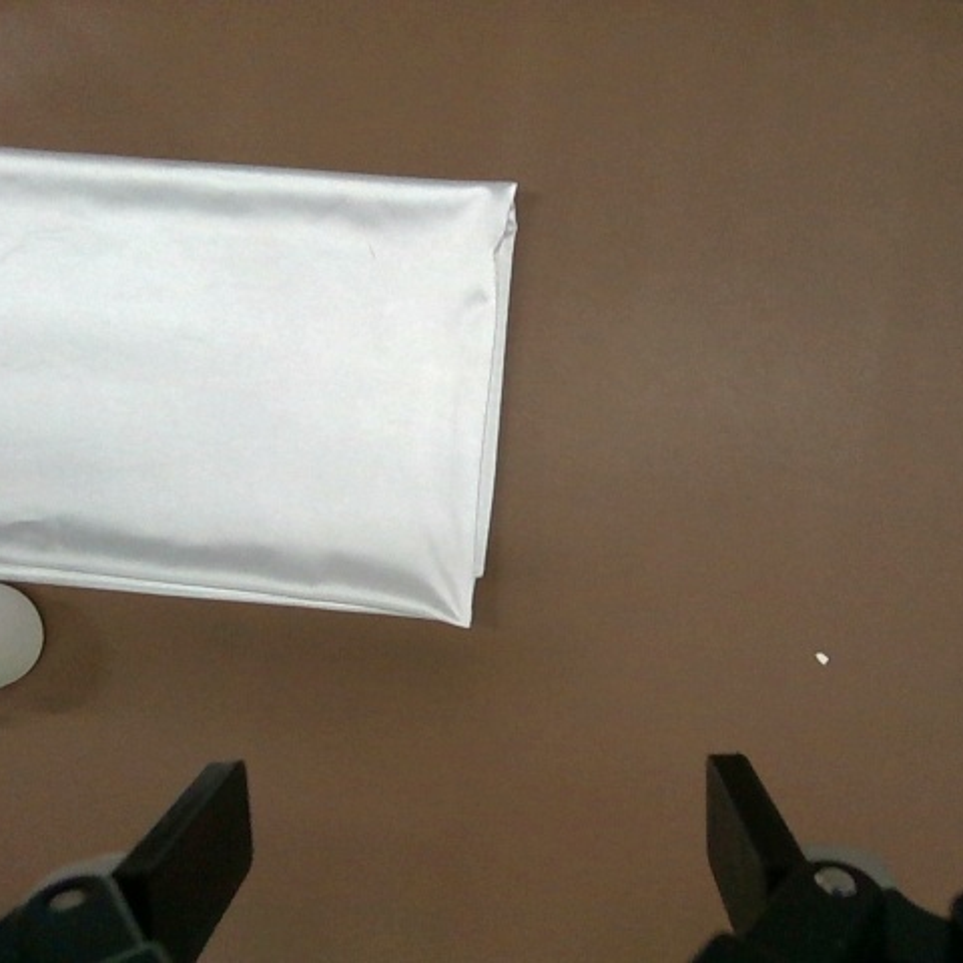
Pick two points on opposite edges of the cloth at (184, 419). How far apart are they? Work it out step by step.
Real size ≈ 34.6 cm
Endpoints: (172, 592), (202, 164)
Apparent size = sqrt((202 - 172)^2 + (592 - 164)^2) = 429 px
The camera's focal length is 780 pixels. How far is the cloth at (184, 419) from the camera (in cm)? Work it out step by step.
Distance from the camera = focal length * real size / apparent size = 780 * 34.6 / 429 = 62.9 cm
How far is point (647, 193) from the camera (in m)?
0.610
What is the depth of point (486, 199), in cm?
60.3
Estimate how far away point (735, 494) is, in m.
0.617
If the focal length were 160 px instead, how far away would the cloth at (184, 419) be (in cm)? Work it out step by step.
Distance from the camera = focal length * real size / apparent size = 160 * 34.6 / 429 = 12.9 cm
